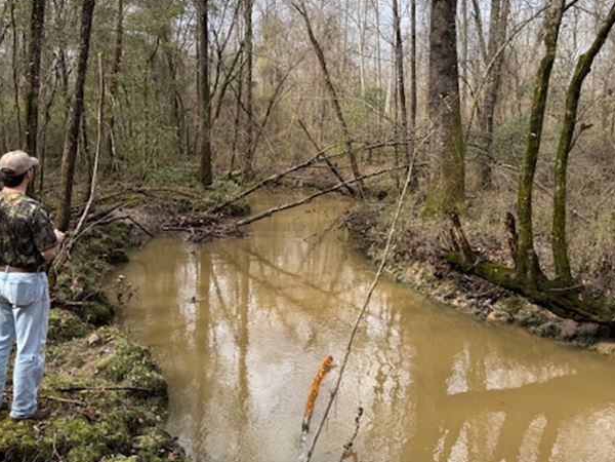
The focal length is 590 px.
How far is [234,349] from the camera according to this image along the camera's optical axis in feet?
23.7

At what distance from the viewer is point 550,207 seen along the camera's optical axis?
9.87 metres

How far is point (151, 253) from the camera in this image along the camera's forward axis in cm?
1193

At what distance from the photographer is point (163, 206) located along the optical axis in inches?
574

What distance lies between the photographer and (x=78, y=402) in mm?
4511

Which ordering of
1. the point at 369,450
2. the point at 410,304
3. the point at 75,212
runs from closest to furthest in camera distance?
1. the point at 369,450
2. the point at 410,304
3. the point at 75,212

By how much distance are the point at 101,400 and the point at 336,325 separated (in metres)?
3.95

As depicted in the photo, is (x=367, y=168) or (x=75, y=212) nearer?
(x=75, y=212)

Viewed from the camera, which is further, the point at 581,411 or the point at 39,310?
the point at 581,411

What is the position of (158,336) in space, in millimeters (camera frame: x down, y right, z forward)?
(1320, -1882, 7457)

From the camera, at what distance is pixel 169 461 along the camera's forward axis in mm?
4310

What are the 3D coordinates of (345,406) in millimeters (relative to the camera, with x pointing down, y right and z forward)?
(1712, 377, 5842)

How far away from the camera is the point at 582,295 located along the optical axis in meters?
6.95

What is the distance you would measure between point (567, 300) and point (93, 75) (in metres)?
16.1

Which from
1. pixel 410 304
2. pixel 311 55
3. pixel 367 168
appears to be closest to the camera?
pixel 410 304

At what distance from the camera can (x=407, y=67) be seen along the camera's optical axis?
3086cm

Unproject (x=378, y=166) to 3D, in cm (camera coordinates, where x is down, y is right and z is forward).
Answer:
(-224, 248, 2032)

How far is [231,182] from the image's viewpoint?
1760 cm

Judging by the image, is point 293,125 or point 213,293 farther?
point 293,125

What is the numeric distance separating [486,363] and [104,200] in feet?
30.5

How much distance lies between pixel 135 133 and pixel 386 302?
1220 centimetres

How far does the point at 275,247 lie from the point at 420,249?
395 centimetres

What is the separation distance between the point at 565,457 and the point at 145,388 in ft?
12.1
